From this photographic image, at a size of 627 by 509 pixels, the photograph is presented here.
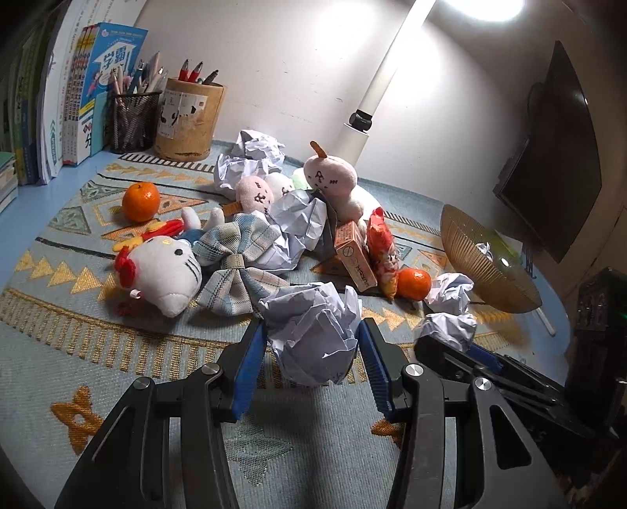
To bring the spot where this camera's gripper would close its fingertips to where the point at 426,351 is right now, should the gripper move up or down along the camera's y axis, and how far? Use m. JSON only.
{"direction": "down", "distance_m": 0.023}

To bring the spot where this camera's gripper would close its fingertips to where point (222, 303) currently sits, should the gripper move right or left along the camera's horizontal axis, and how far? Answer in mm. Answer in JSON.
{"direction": "left", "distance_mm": 54}

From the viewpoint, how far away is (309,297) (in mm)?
108

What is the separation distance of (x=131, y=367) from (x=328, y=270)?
0.188m

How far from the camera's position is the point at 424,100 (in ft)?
1.179

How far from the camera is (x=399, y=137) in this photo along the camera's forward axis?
1.350ft

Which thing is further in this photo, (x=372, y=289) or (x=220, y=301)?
(x=372, y=289)

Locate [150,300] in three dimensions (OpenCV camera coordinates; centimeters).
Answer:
(-9.1, 2.2, 11.3)

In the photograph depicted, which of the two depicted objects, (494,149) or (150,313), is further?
(494,149)

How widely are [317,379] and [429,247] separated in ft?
1.188

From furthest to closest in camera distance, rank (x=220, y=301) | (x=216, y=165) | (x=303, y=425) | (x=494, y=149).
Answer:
1. (x=494, y=149)
2. (x=216, y=165)
3. (x=220, y=301)
4. (x=303, y=425)

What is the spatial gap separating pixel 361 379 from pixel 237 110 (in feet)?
1.372

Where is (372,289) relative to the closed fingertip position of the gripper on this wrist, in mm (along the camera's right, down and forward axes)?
(64, -7, 109)

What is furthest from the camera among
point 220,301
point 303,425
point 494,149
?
point 494,149

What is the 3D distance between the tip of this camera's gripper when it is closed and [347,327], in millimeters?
26

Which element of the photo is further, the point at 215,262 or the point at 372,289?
the point at 372,289

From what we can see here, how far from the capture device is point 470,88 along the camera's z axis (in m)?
0.332

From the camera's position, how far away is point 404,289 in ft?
0.755

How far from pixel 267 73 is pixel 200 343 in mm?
397

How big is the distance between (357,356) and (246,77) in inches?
16.54

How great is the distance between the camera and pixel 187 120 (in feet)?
0.831

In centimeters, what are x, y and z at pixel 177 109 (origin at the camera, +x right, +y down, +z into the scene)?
(-17.8, -20.4, 23.7)

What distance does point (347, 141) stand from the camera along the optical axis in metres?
0.337

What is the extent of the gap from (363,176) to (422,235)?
6.61 inches

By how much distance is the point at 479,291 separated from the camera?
11.71 inches

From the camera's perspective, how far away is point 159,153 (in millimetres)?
279

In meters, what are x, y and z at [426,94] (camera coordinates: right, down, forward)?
(0.230, -0.331, 0.348)
